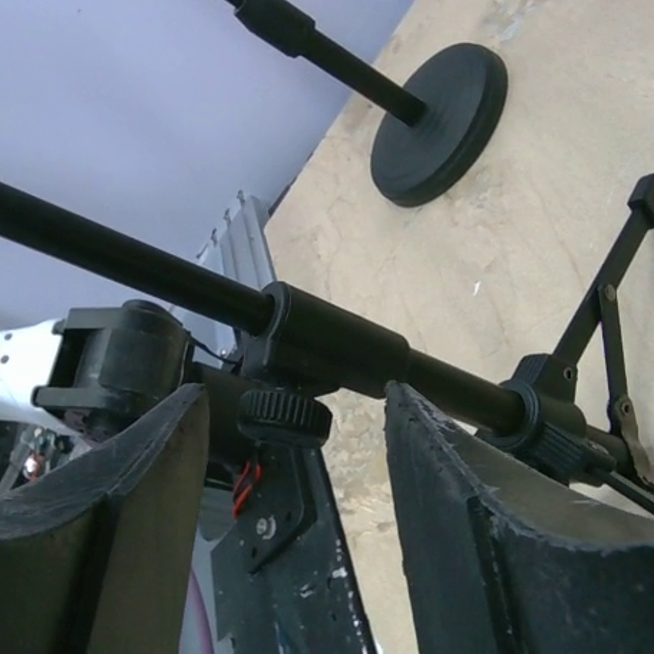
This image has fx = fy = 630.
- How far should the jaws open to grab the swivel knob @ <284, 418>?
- 1.2 centimeters
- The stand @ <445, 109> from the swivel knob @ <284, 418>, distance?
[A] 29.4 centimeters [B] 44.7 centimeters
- A
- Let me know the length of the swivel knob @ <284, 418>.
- 2.1 centimeters
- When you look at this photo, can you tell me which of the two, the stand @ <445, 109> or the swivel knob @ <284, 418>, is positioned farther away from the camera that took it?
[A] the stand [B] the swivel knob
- A
